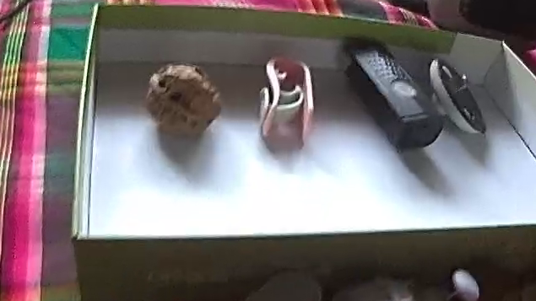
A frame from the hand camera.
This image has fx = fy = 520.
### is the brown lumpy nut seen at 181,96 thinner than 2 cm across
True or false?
false

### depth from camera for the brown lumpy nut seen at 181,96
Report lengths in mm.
approximately 210 mm

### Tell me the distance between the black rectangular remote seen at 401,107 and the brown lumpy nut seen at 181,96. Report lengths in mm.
approximately 102 mm

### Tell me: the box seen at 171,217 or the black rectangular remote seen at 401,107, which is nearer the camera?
the box

